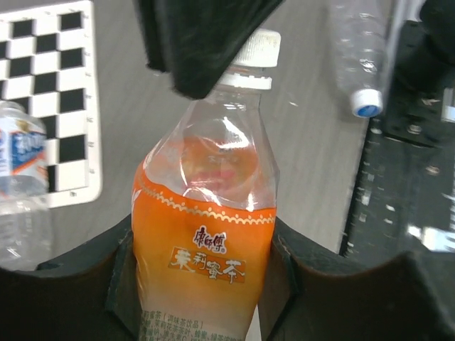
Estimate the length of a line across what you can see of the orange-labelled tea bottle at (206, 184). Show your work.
Actual size ≈ 4.9 cm
Opposite edges: (134, 183), (277, 186)
Size in the image = √((277 - 134)² + (186 - 183)²) = 143 px
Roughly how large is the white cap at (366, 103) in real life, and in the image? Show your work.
Actual size ≈ 3.4 cm
Opposite edges: (366, 89), (366, 117)
Size in the image = 117 - 89 = 28 px
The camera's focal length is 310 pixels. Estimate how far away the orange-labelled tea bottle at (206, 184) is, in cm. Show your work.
Depth = focal length × actual size / size in the image = 310 × 4.9 / 143 = 10.6 cm
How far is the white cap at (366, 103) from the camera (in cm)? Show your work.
Depth = focal length × actual size / size in the image = 310 × 3.4 / 28 = 37.6 cm
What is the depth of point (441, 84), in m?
0.377
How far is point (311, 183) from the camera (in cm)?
37.2
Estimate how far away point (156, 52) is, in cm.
11.4
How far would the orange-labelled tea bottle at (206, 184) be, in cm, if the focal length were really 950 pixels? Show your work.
Depth = focal length × actual size / size in the image = 950 × 4.9 / 143 = 32.6 cm
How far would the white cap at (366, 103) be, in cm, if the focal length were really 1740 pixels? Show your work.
Depth = focal length × actual size / size in the image = 1740 × 3.4 / 28 = 211.3 cm
